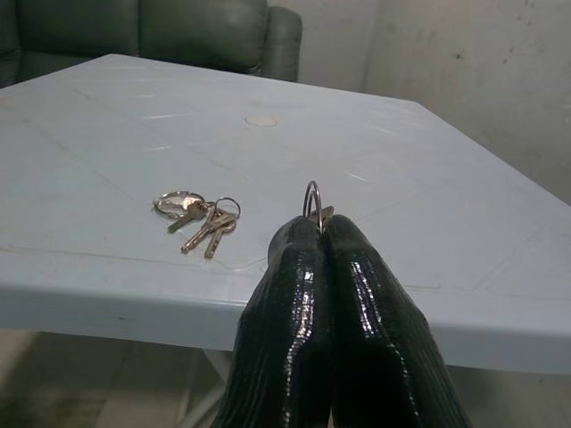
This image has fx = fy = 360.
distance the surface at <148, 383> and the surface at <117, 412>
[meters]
Around 0.089 m, point to point.
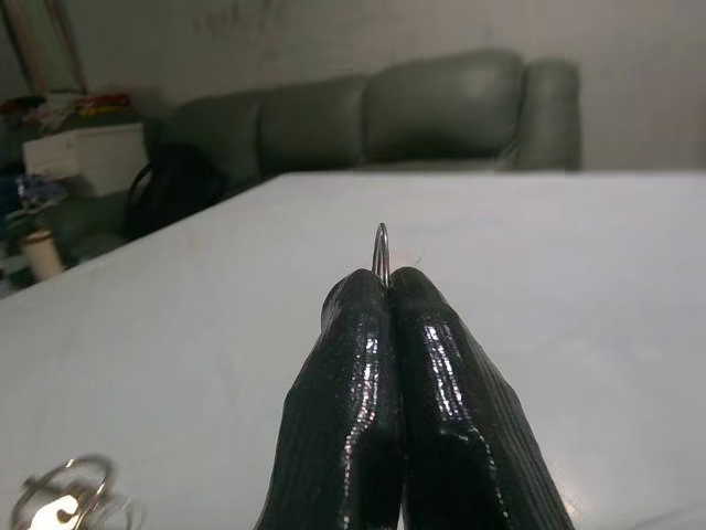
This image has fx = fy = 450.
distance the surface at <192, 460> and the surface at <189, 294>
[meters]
Around 0.210 m, point to point.
